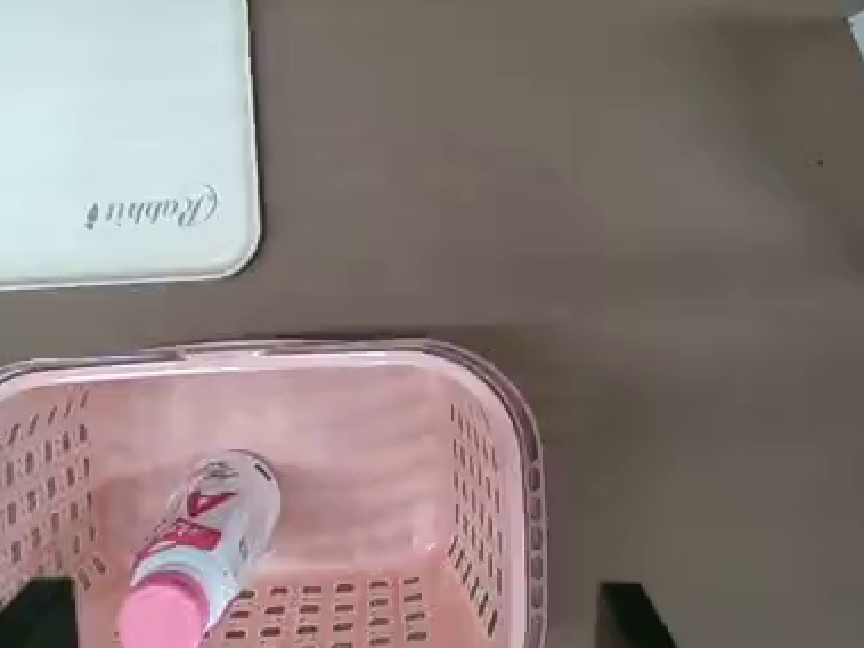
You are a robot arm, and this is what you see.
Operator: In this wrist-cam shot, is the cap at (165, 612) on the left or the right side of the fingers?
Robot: Left.
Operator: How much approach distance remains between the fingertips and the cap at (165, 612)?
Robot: Approximately 8.9 in.
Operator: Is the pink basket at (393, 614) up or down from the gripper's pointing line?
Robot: Down.
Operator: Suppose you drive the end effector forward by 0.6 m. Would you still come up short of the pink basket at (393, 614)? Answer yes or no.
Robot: No.
